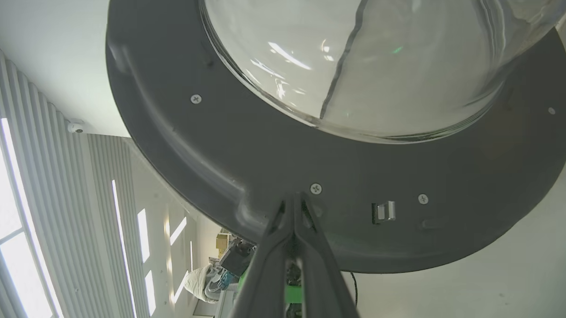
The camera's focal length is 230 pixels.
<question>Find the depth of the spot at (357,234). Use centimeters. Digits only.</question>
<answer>12.5</answer>
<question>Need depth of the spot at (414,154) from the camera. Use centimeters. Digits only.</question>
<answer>14.4</answer>
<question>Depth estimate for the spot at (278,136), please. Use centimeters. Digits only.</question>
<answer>13.8</answer>
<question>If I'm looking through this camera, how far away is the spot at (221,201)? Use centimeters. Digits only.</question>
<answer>12.7</answer>
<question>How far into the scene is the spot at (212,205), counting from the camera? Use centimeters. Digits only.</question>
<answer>12.6</answer>
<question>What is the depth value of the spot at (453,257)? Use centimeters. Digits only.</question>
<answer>12.9</answer>
